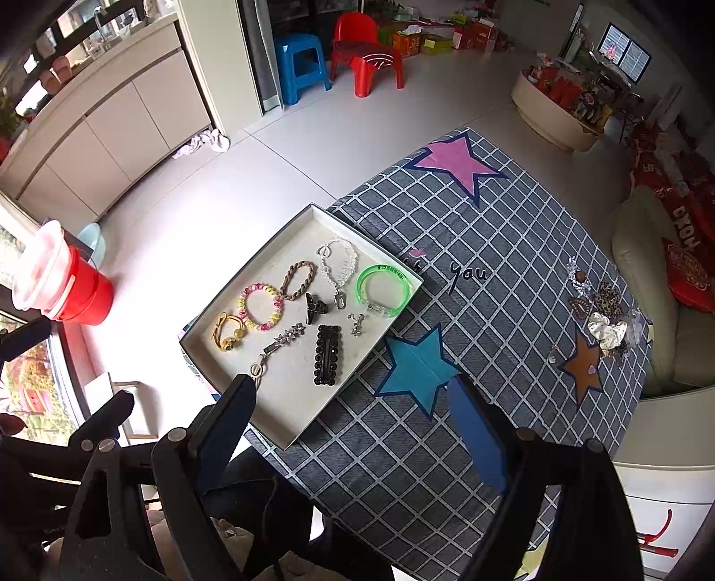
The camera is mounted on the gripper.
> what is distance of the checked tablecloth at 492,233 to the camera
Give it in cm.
From the lens, the checked tablecloth at 492,233 is about 43.2 centimeters away.
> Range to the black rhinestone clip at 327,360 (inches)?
Along the camera's viewing axis, the black rhinestone clip at 327,360 is 13.8 inches out.
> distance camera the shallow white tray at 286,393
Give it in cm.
Relative to the camera, the shallow white tray at 286,393 sits at a depth of 34.4 centimeters.
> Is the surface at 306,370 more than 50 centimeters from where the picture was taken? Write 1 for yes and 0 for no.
0
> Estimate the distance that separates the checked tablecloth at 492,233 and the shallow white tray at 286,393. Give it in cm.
The 3D distance between the checked tablecloth at 492,233 and the shallow white tray at 286,393 comes to 42.6 centimeters.
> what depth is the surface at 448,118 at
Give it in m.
The camera is separated from the surface at 448,118 by 1.339 meters.
